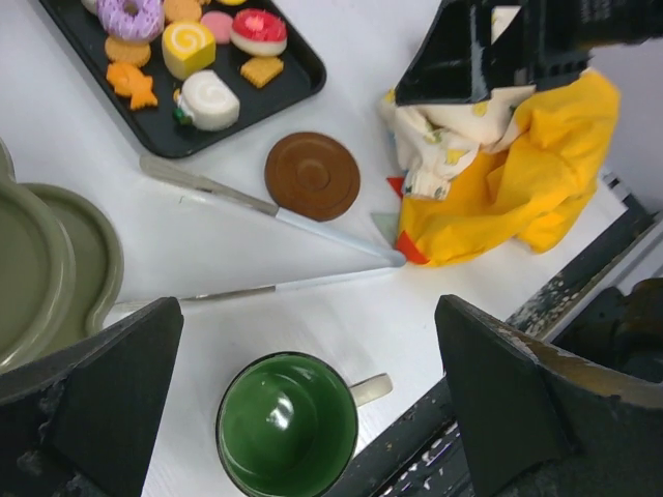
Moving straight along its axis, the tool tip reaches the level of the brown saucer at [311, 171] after 309mm.
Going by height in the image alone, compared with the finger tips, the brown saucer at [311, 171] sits higher.
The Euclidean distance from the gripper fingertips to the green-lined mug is 282mm.
